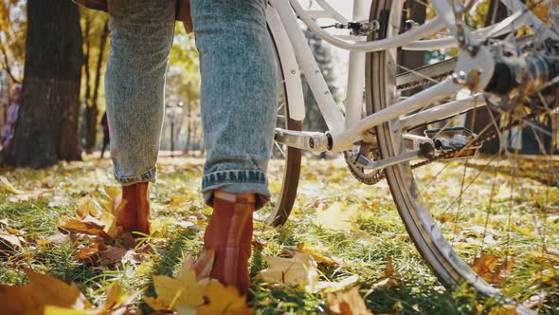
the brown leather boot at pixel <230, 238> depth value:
1.51 m.
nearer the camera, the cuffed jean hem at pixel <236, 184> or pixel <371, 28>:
The cuffed jean hem at pixel <236, 184>.
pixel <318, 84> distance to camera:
2.03 m.
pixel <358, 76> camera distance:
1.88 m.
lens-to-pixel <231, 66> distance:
1.55 m.
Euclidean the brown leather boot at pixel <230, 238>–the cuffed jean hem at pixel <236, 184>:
0.11 m.
